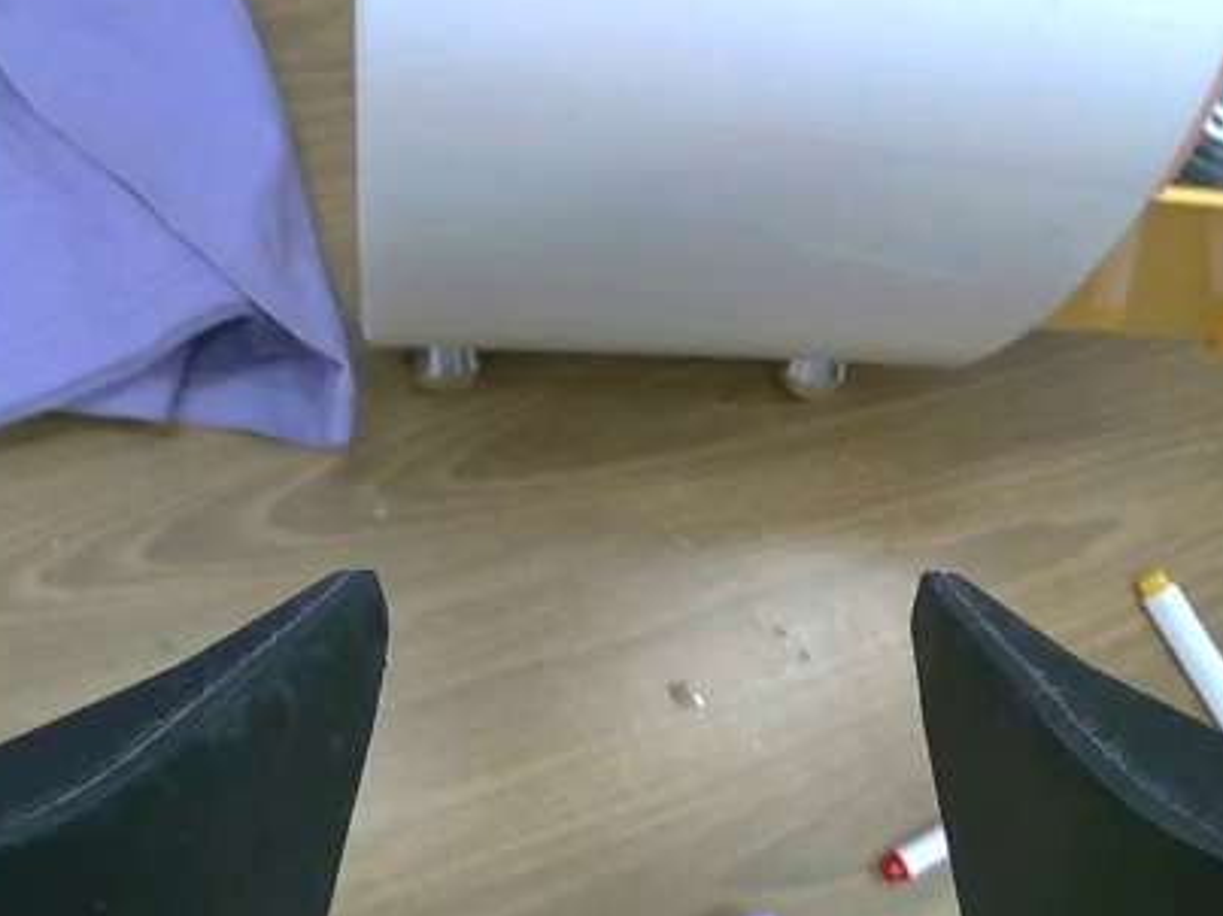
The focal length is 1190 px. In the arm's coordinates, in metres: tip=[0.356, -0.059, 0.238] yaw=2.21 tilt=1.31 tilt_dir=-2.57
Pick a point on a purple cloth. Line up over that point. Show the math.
Purple cloth: pixel (10, 192)
Spot straight below the gripper: (485, 819)
Offset right in the image: about -0.150 m
Offset up in the image: about 0.162 m
Image right, in the arm's axes = (cos(yaw), sin(yaw)) = (cos(2.21), sin(2.21)) = (-0.597, 0.803)
Image up, in the arm's axes = (-sin(yaw), cos(yaw)) = (-0.803, -0.597)
Move = offset right * image right + offset up * image up = -0.150 * (-0.597, 0.803) + 0.162 * (-0.803, -0.597) = (-0.041, -0.217) m
Target = tip + move = (0.356, -0.059) + (-0.041, -0.217) = (0.315, -0.276) m
Distance to move = sqrt((-0.041)^2 + (-0.217)^2) = 0.221 m
Lined up already (within 0.02 m)? 0.221 >= 0.02, so no
